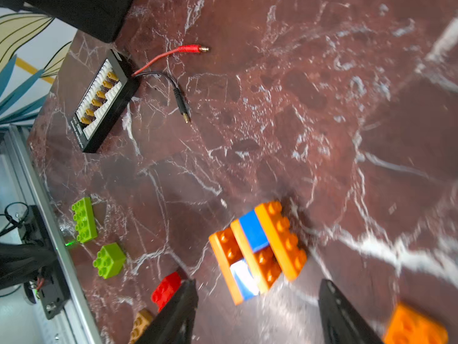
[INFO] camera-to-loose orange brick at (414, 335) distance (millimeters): 155
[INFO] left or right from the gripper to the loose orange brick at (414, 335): right
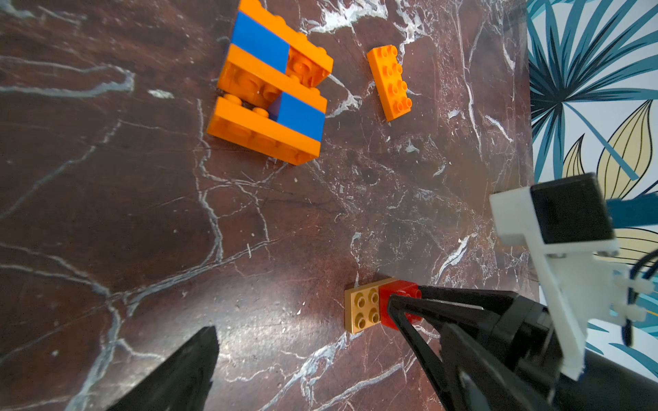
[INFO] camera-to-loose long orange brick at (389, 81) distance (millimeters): 229
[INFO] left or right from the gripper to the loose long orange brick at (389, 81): right
